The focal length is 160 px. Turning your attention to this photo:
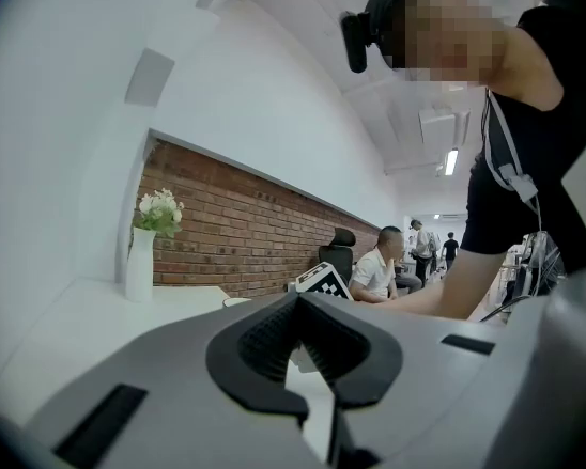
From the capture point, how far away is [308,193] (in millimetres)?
1243

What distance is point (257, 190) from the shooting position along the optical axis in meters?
1.02

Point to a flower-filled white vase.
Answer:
[140,267]

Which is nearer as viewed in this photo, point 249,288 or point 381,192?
point 249,288

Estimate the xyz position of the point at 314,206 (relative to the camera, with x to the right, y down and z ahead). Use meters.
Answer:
(0.207, -0.262, 1.491)

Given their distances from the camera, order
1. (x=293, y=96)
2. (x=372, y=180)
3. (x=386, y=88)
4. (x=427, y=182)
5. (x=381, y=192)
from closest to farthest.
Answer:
(x=293, y=96) < (x=386, y=88) < (x=372, y=180) < (x=381, y=192) < (x=427, y=182)

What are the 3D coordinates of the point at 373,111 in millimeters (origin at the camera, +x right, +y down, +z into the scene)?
(1173, -1769, 1791)

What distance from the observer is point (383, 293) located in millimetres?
1101

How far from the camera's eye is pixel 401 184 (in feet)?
12.95

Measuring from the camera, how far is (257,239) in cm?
106.1

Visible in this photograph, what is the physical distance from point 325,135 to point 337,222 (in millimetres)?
952

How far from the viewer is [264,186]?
3.488 feet

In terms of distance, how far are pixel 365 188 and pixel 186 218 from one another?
217.9 cm

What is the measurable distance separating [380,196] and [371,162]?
68.9 cm

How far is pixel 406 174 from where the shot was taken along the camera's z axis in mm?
3565

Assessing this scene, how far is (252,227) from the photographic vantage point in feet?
3.38

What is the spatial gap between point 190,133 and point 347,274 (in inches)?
59.22

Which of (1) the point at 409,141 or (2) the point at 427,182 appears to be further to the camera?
(2) the point at 427,182
